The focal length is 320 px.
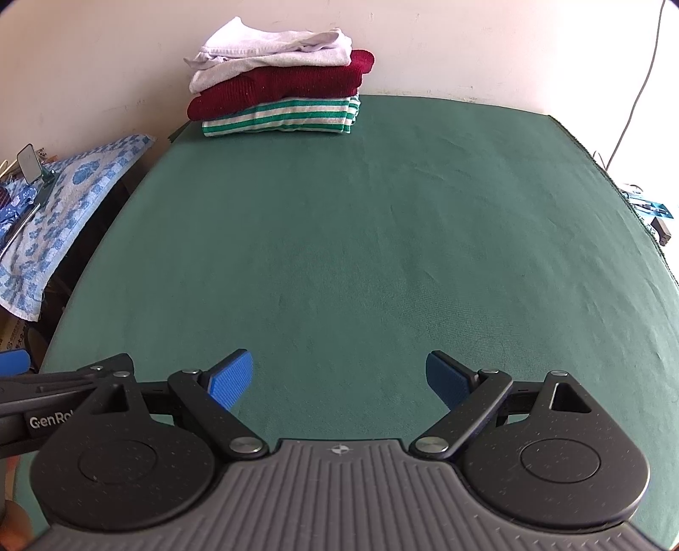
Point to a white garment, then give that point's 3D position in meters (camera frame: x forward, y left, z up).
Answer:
(271, 49), at (0.376, 0.105, 0.338)

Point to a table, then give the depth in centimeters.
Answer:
[382, 237], 30.5 centimeters

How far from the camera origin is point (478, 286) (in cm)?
26.6

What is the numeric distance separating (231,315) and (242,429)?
195 millimetres

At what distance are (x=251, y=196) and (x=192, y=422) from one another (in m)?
0.317

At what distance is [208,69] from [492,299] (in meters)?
0.499

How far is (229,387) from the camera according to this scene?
0.104 meters

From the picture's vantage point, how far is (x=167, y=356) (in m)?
0.221

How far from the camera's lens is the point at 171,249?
0.297 meters

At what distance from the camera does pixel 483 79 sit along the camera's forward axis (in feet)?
1.771

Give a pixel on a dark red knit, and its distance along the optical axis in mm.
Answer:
(279,87), 391 mm

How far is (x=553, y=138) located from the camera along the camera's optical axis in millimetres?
499

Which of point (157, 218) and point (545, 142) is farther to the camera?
point (545, 142)

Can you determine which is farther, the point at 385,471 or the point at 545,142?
the point at 545,142

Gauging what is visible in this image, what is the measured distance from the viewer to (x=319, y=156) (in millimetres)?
409

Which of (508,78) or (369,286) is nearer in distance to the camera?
(369,286)

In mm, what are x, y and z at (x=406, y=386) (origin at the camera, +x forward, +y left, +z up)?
(210, -46, -78)

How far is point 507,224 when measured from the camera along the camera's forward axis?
0.323m

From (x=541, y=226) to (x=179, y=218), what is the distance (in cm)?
43.1

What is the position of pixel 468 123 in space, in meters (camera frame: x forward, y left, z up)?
(0.504, -0.234, 0.282)
